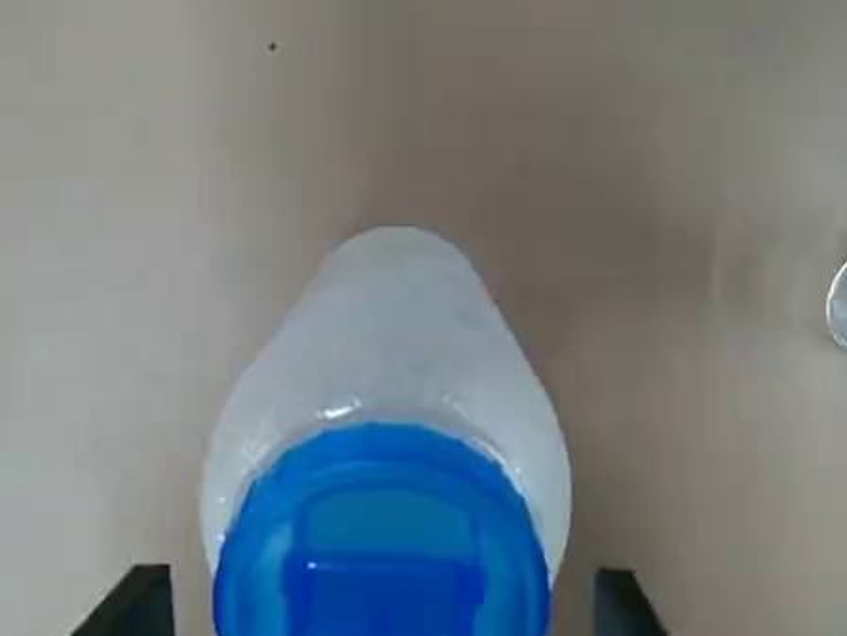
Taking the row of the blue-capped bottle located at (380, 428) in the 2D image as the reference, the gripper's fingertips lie below it.
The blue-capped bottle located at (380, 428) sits 4.1 cm from the gripper's fingertips.
